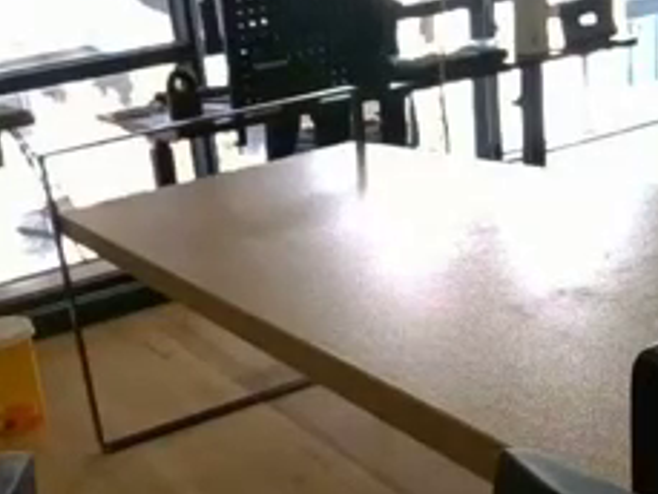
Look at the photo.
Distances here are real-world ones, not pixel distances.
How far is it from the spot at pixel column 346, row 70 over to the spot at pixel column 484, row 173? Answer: around 232.6 centimetres
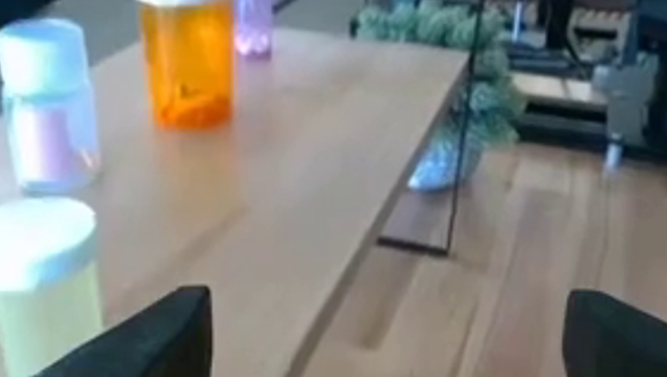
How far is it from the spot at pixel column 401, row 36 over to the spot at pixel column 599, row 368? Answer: around 49.0 centimetres
